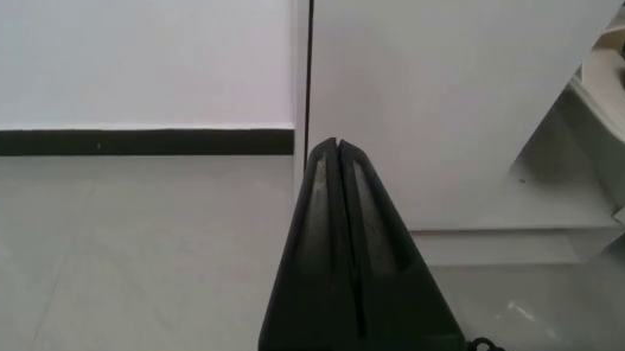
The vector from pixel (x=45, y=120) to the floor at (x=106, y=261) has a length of 31.6 centimetres.
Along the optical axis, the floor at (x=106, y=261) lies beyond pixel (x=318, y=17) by 38.1 centimetres.
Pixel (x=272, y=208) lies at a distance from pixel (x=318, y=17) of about 51.4 centimetres.
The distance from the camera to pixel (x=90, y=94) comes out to 71.8 centimetres.
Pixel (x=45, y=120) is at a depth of 75.8 centimetres.
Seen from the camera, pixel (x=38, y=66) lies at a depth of 66.9 centimetres.
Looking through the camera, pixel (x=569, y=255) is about 78.6 centimetres away.
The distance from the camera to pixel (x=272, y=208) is 79.2 centimetres.
